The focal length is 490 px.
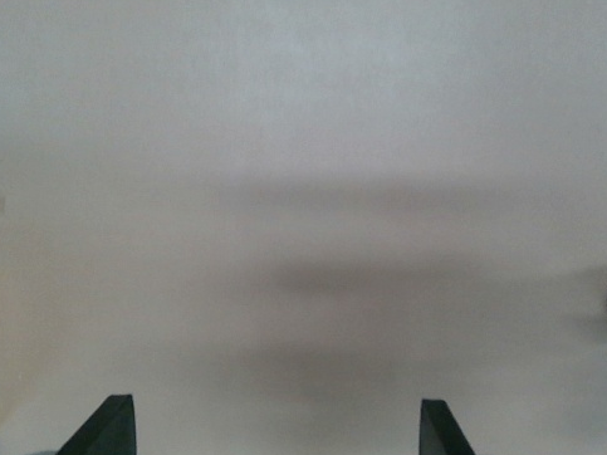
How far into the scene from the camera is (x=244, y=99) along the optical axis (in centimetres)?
50.8

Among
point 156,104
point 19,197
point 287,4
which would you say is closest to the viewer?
point 287,4

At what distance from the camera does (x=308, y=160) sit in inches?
20.41

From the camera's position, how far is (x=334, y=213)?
20.90 inches

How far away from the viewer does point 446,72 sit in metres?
0.488

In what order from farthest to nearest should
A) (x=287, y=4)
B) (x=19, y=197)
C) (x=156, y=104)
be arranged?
(x=19, y=197) → (x=156, y=104) → (x=287, y=4)

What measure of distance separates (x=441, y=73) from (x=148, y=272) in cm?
38.6

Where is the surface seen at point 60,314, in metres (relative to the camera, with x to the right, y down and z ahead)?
(-0.290, 0.104, 0.583)

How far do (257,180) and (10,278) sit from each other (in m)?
0.319

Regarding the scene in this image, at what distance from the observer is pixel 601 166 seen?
0.499m

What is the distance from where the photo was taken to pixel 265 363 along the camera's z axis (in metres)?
0.581

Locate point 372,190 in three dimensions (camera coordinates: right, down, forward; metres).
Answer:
(0.074, -0.040, 0.522)

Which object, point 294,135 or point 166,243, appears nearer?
point 294,135

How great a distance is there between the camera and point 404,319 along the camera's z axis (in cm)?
55.6

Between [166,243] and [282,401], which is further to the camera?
[282,401]

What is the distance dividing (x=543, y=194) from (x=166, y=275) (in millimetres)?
426

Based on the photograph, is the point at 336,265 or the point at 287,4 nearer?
the point at 287,4

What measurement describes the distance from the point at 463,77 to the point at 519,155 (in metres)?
0.101

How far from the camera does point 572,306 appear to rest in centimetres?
53.8

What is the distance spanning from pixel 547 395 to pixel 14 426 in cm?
66.8

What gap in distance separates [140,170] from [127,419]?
42.4 centimetres

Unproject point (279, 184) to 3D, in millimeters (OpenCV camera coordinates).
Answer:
(-26, -47, 527)

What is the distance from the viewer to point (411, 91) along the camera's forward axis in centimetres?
49.5
